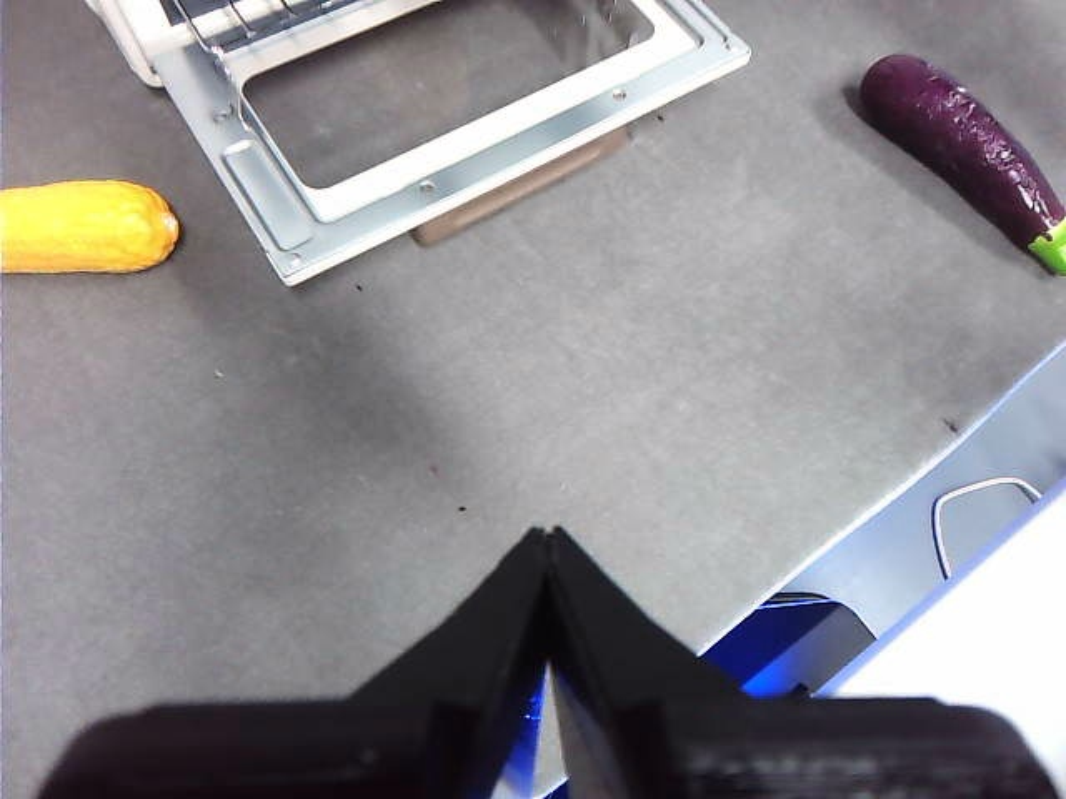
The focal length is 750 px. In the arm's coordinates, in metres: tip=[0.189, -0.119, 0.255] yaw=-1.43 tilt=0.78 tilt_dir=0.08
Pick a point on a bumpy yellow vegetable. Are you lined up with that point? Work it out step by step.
Bumpy yellow vegetable: at (75, 225)
Where the gripper would land if lowered vertically: (517, 683)
Offset right in the image ≈ -0.217 m
Offset up in the image ≈ 0.206 m
Image right, in the arm's axes = (cos(yaw), sin(yaw)) = (cos(-1.43), sin(-1.43)) = (0.140, -0.990)
Image up, in the arm's axes = (-sin(yaw), cos(yaw)) = (0.990, 0.140)
Move = offset right × image right + offset up × image up = -0.217 × (0.140, -0.990) + 0.206 × (0.990, 0.140) = (0.174, 0.244) m
Goal = tip + move = (0.189, -0.119) + (0.174, 0.244) = (0.363, 0.125) m
Length of the move = √(0.174² + 0.244²) = 0.300 m
Lined up (within 0.02 m)? 0.300 ≥ 0.02, so no
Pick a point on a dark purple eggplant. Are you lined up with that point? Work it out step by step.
Dark purple eggplant: at (916, 104)
Where the gripper would land if lowered vertically: (517, 683)
Offset right in the image ≈ 0.232 m
Offset up in the image ≈ 0.320 m
Image right, in the arm's axes = (cos(yaw), sin(yaw)) = (cos(-1.43), sin(-1.43)) = (0.140, -0.990)
Image up, in the arm's axes = (-sin(yaw), cos(yaw)) = (0.990, 0.140)
Move = offset right × image right + offset up × image up = 0.232 × (0.140, -0.990) + 0.320 × (0.990, 0.140) = (0.349, -0.185) m
Goal = tip + move = (0.189, -0.119) + (0.349, -0.185) = (0.538, -0.304) m
Length of the move = √(0.349² + (-0.185)²) = 0.395 m
Lined up (within 0.02 m)? 0.395 ≥ 0.02, so no
